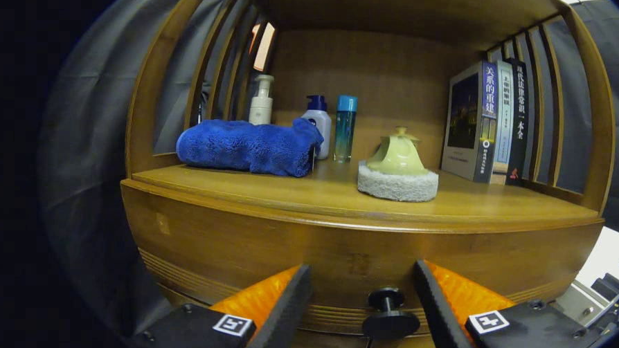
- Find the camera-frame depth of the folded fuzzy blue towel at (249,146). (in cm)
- 24.1 cm.
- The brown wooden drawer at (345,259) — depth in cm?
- Its depth is about 14.6 cm.
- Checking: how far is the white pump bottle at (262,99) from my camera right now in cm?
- Somewhere near 44.2 cm.
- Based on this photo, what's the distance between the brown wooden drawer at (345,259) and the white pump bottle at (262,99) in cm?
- Roughly 40.2 cm.
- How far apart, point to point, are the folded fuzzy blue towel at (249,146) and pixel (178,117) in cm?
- Estimated: 89.8 cm.
